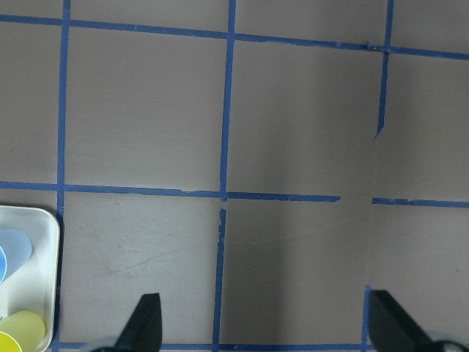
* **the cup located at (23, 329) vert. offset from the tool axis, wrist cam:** 18.1 centimeters down.
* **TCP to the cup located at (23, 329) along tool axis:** 27.6 centimeters.
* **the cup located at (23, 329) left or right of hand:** Left.
